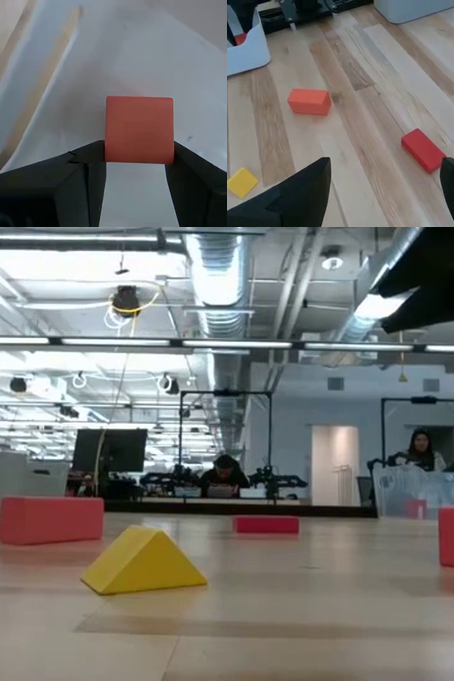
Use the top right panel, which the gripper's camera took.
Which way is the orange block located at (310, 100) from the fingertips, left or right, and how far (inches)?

Left by 3.9 inches.

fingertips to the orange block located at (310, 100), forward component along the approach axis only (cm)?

25.9 centimeters.

